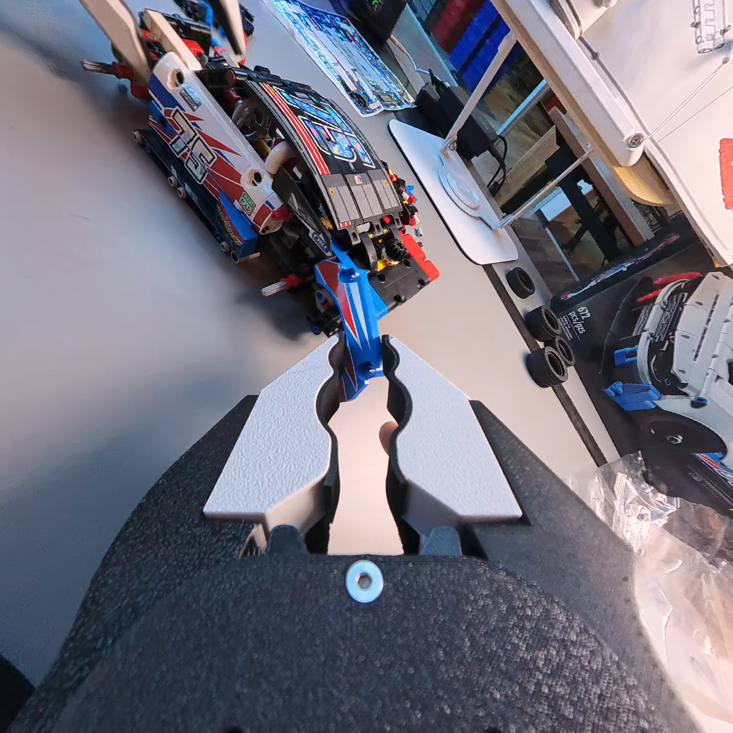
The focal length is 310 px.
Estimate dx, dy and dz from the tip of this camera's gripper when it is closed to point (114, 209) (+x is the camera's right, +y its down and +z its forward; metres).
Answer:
(-0.132, -0.068, 0.008)

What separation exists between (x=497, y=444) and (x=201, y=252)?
186 millimetres

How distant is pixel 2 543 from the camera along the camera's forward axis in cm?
9.9

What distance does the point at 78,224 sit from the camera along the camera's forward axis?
149mm

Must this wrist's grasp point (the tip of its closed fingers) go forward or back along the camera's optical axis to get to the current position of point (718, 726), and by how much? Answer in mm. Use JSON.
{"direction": "forward", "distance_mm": 50}

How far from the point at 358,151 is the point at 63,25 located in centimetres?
19.5

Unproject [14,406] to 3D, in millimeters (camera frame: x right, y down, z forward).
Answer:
(-129, 14, 112)

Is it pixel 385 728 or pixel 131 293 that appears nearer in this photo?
pixel 385 728

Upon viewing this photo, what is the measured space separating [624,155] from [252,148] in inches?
12.96

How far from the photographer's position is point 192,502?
2.56 inches

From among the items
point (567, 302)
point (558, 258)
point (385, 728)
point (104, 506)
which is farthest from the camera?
point (558, 258)

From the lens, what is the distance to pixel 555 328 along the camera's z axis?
39.1 cm

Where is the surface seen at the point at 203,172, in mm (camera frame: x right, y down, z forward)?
(-93, -110, 174)

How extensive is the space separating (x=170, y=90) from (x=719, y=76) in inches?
16.49

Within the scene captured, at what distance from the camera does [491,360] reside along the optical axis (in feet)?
1.02

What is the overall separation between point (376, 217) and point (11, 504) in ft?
0.66

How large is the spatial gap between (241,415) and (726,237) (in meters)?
0.43

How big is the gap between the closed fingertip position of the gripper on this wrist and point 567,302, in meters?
0.41

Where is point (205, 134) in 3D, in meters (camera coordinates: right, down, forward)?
(-0.087, -0.124, 0.165)

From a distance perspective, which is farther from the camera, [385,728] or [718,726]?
[718,726]

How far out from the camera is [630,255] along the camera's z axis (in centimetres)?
39.9

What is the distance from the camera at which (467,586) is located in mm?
49

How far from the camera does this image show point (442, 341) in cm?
27.6

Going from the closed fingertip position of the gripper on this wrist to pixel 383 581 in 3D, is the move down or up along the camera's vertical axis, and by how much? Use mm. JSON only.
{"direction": "down", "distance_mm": 49}

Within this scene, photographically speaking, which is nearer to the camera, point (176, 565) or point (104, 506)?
point (176, 565)

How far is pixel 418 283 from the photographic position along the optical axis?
0.669 feet

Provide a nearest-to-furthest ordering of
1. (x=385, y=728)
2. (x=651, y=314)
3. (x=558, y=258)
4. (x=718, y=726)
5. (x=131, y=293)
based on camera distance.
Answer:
(x=385, y=728) < (x=131, y=293) < (x=718, y=726) < (x=651, y=314) < (x=558, y=258)
